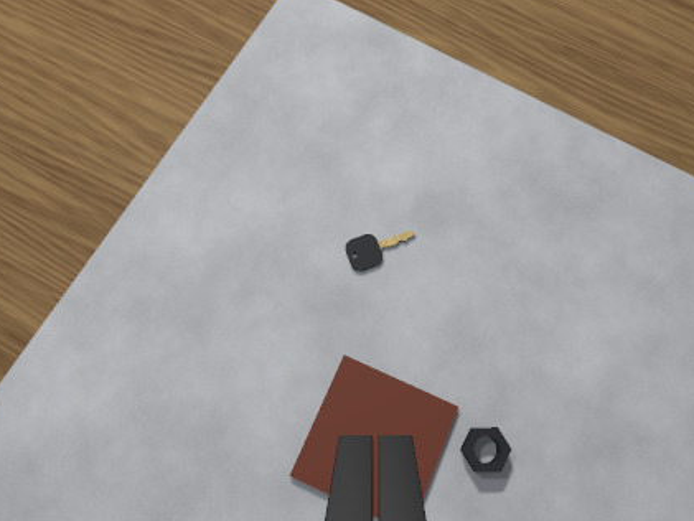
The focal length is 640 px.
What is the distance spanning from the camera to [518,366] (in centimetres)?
42.1

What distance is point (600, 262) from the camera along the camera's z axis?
437mm

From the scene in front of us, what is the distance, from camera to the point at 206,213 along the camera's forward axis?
452mm

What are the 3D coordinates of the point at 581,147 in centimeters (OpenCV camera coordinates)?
(17.1, -8.2, 45.9)

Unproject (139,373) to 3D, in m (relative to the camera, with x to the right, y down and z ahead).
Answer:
(-0.133, 0.072, 0.426)

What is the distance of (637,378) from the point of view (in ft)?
1.37

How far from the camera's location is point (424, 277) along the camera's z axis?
0.44 meters

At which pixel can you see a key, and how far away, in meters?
(371, 249), 0.439 meters

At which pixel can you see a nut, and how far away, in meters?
(500, 449), 0.398 meters

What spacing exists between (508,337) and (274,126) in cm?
22.2

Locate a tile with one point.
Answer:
(373, 413)

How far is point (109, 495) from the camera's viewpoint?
408mm

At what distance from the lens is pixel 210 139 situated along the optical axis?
466mm

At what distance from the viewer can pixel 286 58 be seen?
0.48m
